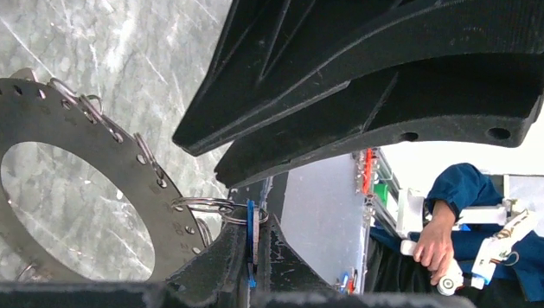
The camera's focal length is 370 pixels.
Q: Tell me how far into the scene the point at x=317, y=134 sits, measured from the camera. In inches, please.
A: 5.9 in
Q: Give me the depth of the point at x=10, y=199. In inches, please.
A: 8.6 in
Q: the camera and the point at x=110, y=77 more than 20 in apart? (yes/no)
A: no
Q: what is distance between the point at x=110, y=77 and the point at x=85, y=151
In inches, please.
A: 5.4 in
